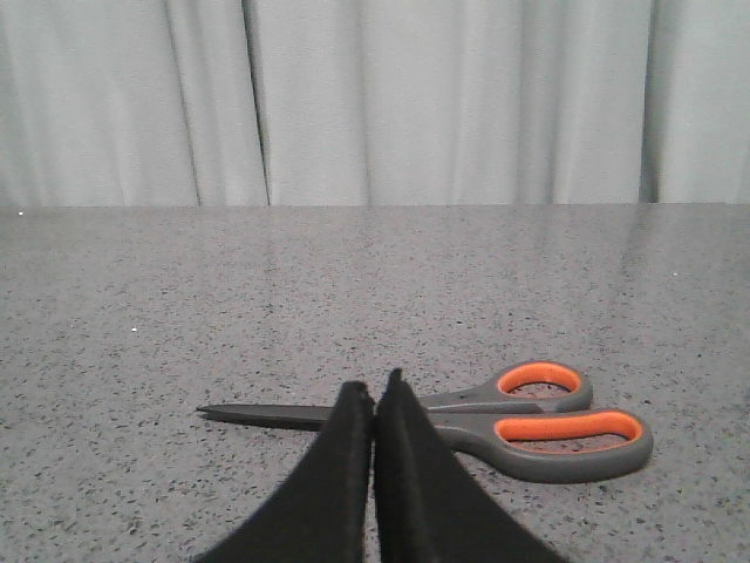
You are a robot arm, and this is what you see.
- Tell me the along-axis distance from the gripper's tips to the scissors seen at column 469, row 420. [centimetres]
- 11.9 cm
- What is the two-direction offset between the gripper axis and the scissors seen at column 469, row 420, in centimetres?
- Right 4.4 cm, then down 8.7 cm
